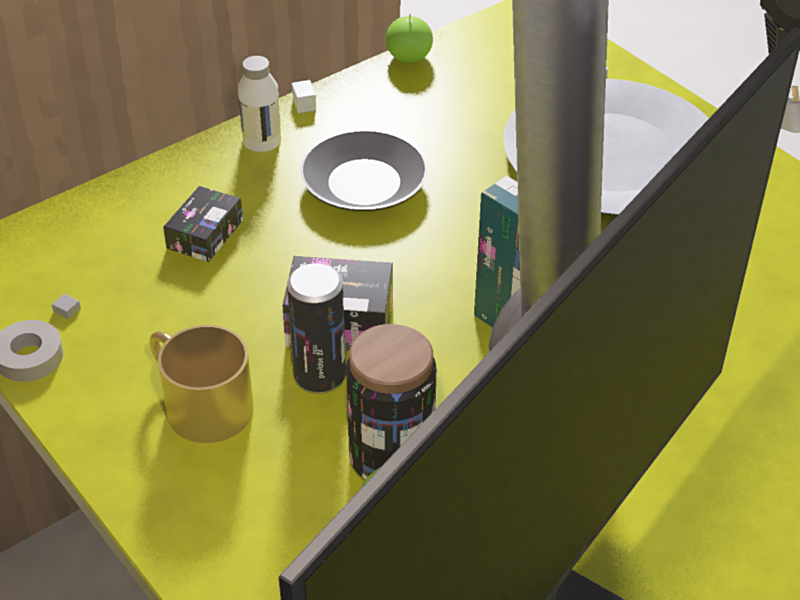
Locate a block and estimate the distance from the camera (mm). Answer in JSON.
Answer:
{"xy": [66, 306], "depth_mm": 1463}

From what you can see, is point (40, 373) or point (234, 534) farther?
point (40, 373)

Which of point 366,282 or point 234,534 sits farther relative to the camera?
point 366,282

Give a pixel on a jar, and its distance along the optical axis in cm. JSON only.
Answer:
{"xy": [387, 392], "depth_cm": 121.4}

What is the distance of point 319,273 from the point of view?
132.1 cm

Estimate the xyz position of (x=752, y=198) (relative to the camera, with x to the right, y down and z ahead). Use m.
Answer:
(0.270, -0.078, 1.063)

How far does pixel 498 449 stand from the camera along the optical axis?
0.81 meters

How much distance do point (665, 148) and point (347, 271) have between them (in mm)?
471

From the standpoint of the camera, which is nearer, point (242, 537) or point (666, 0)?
point (242, 537)

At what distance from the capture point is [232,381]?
1.30 meters

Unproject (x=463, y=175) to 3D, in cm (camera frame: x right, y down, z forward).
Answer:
(7.5, -14.7, 164.1)

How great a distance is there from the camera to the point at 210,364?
1.39 meters

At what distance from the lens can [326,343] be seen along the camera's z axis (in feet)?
4.40

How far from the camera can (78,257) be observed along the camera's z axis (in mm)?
1535

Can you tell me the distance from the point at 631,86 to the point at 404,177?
333 millimetres

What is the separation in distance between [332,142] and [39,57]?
0.48 meters

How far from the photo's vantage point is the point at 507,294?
4.621ft

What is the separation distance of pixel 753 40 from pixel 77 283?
245.7cm

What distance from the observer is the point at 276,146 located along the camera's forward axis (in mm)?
1677
